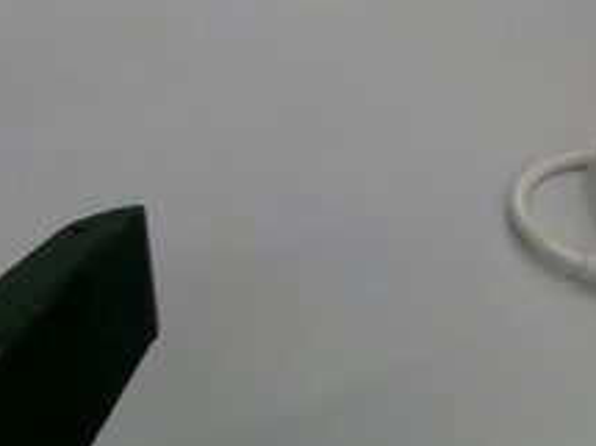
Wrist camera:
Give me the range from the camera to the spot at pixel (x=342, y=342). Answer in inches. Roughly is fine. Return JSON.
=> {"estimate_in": 8}
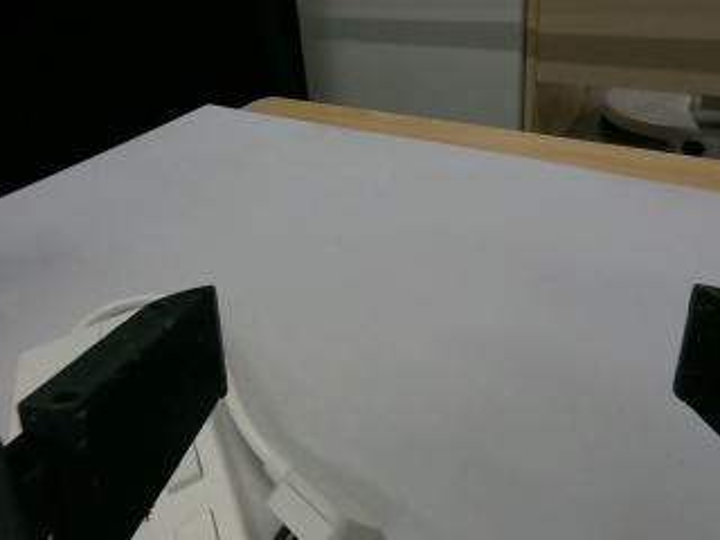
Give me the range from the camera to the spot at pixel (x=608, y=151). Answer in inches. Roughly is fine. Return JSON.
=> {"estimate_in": 17}
